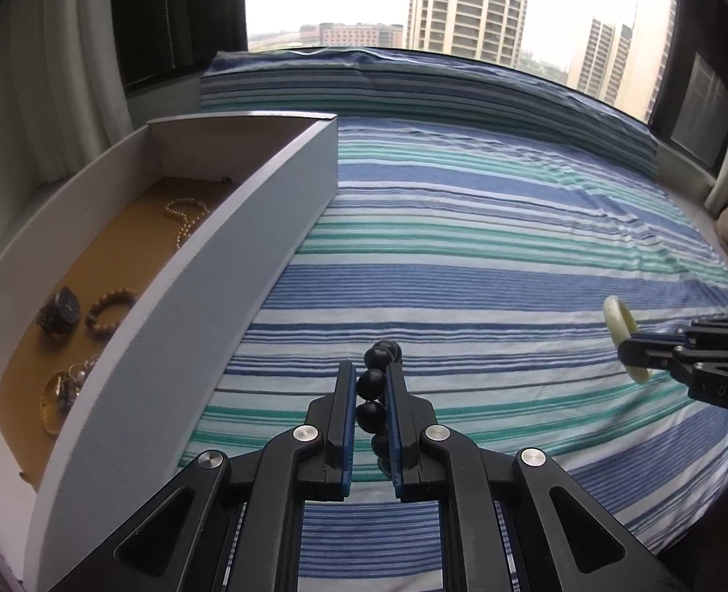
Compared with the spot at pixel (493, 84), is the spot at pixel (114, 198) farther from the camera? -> No
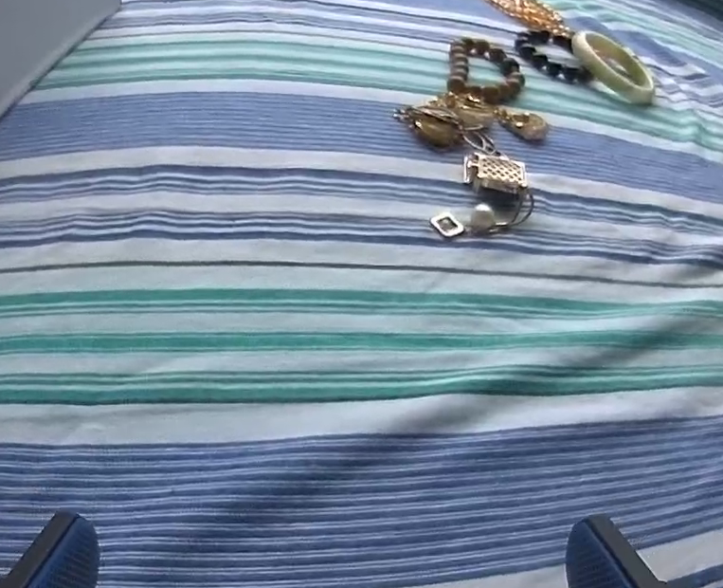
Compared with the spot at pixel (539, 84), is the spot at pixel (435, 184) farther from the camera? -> No
